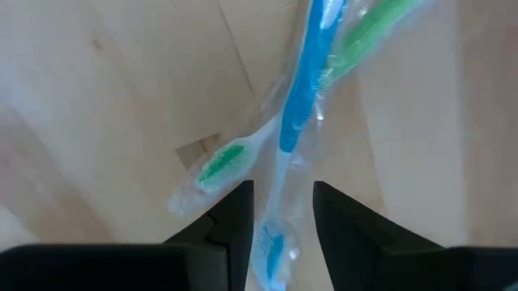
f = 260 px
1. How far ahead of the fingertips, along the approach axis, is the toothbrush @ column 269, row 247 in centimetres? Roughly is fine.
Approximately 2 cm.
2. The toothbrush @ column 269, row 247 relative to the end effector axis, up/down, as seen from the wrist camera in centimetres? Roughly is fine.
A correction of 5 cm down.
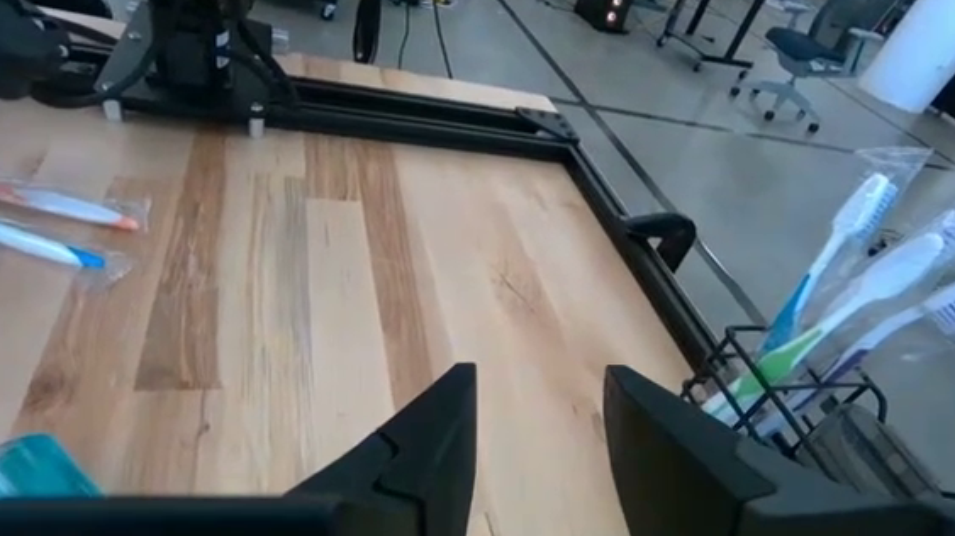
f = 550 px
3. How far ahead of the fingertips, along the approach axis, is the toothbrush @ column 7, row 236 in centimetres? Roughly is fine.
Approximately 21 cm.
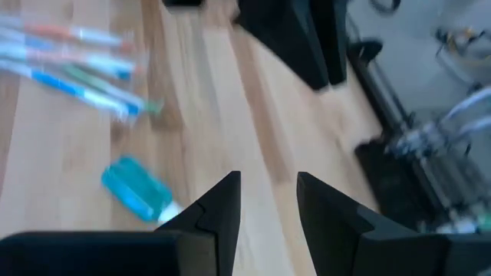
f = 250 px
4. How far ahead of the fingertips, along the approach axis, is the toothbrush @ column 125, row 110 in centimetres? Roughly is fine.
Approximately 18 cm.
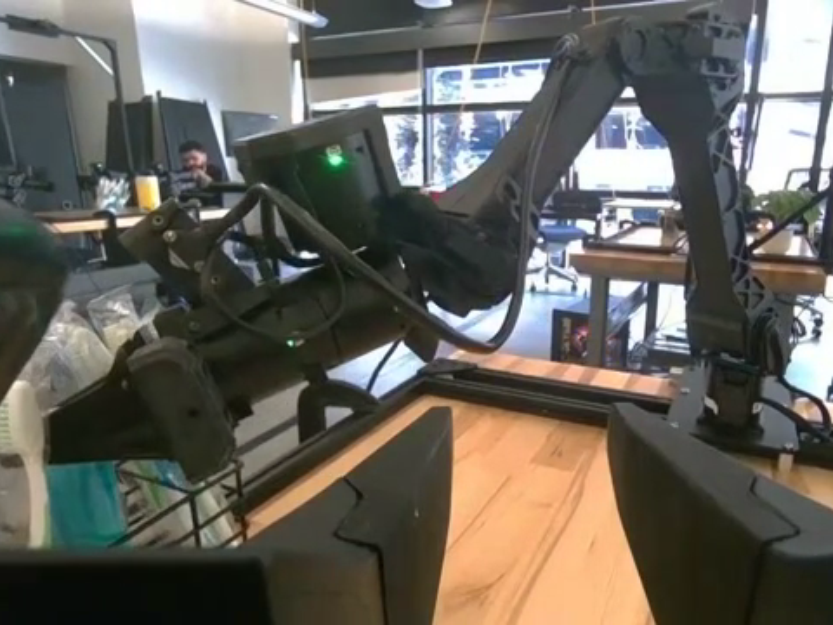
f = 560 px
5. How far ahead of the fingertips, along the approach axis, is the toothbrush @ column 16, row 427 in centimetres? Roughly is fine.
Approximately 12 cm.
